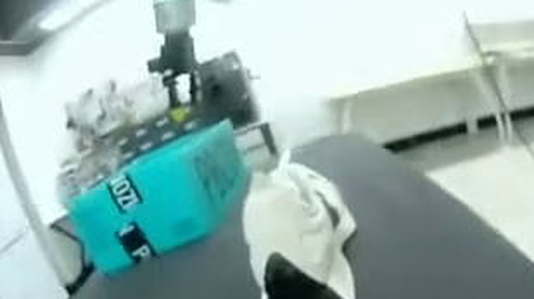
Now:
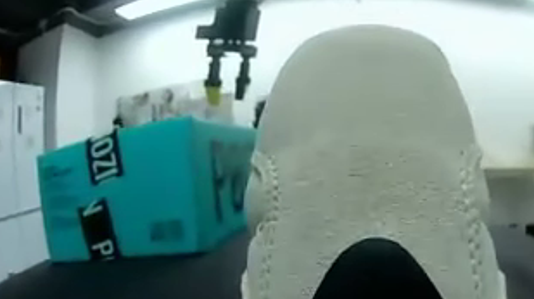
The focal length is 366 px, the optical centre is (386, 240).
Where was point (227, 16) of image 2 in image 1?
[169, 53]
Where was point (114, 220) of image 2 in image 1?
[145, 231]
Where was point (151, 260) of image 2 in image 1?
[178, 249]
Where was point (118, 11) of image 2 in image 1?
[41, 25]
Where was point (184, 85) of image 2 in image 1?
[123, 70]
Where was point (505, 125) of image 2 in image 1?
[438, 30]
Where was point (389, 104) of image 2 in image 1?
[289, 198]
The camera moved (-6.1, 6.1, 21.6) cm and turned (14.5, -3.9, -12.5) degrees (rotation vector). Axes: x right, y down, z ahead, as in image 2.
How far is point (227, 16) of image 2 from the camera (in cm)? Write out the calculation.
Same point in image 1: (169, 53)
Lens distortion: too large to triangulate
Estimated depth ≈ 48.9 cm
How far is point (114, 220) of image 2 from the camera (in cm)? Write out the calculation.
Same point in image 1: (145, 231)
Lens distortion: too large to triangulate
Estimated depth ≈ 35.5 cm
